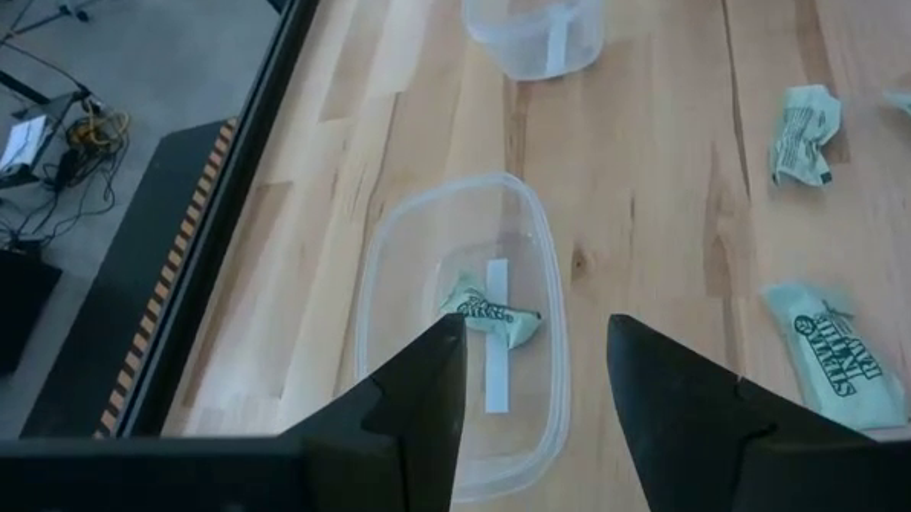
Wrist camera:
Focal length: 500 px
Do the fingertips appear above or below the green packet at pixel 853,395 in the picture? Above
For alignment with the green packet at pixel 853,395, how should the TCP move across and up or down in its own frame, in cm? right: 13; down: 6
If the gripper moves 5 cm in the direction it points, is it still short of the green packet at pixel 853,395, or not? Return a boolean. True
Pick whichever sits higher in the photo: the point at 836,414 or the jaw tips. The jaw tips
